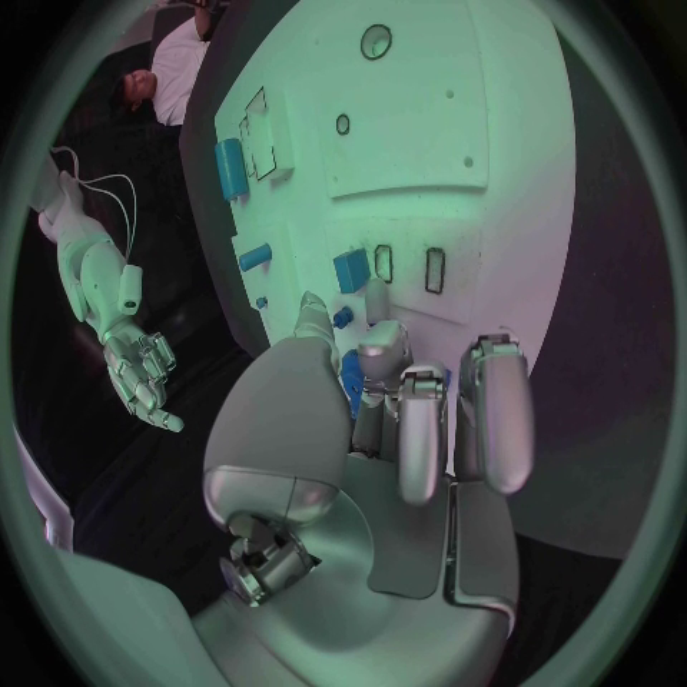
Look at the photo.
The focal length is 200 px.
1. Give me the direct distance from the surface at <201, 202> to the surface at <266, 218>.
30.2 cm.
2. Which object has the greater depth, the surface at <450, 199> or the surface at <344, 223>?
The surface at <344, 223>.
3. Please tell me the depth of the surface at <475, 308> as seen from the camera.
11.4 cm.
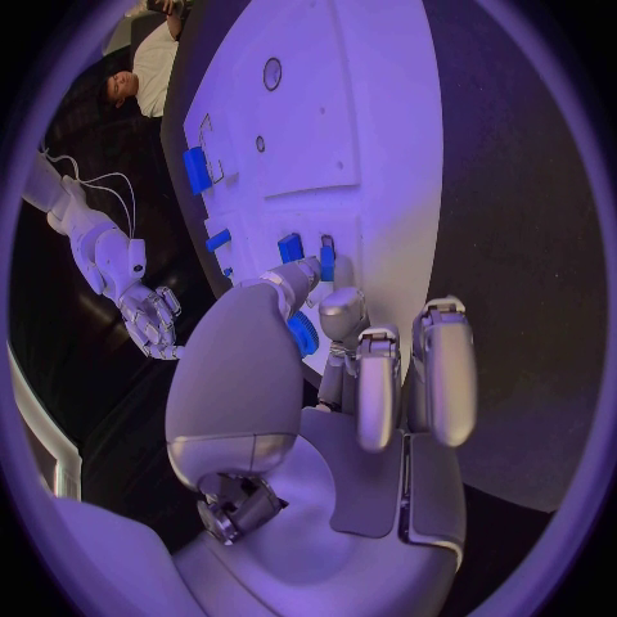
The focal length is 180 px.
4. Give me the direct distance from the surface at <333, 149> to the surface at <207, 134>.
18.4 cm.
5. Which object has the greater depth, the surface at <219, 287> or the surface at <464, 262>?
The surface at <219, 287>.
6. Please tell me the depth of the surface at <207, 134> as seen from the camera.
15.5 cm.
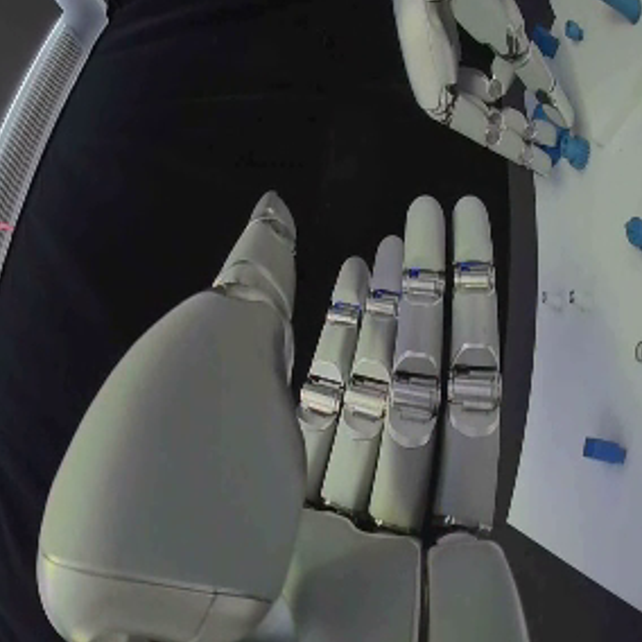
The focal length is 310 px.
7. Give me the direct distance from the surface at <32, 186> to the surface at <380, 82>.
131.2 cm.
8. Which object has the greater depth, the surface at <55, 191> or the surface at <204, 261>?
The surface at <55, 191>.
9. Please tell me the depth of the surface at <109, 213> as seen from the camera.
72.3 cm.
